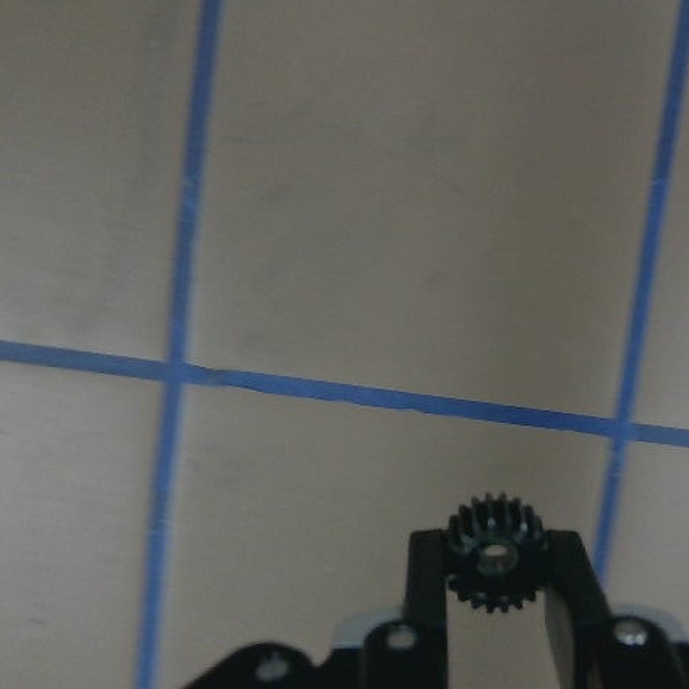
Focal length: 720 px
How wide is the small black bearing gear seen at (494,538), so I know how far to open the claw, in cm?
2.1cm

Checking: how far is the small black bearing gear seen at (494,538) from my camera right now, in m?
0.150m

